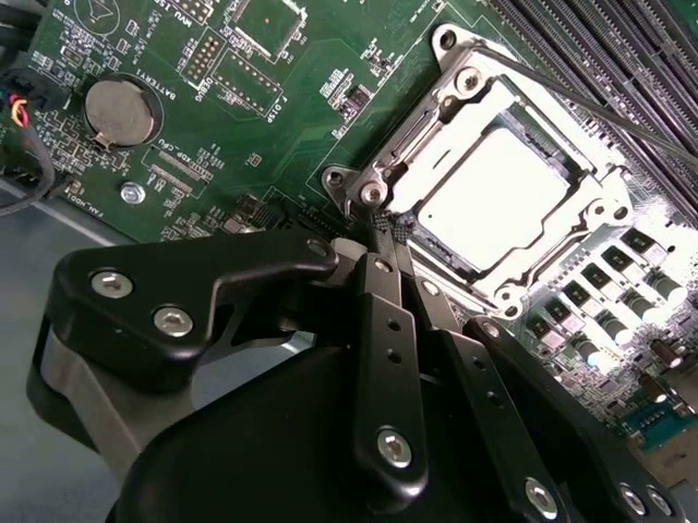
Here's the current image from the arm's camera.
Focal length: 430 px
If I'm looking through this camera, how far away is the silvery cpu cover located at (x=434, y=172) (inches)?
5.7
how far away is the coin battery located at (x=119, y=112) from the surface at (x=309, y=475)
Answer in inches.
4.7
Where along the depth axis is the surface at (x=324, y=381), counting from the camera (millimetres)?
82
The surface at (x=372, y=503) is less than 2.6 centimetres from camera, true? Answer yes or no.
No
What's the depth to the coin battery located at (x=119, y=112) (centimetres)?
13.0
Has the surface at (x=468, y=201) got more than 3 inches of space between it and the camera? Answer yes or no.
Yes
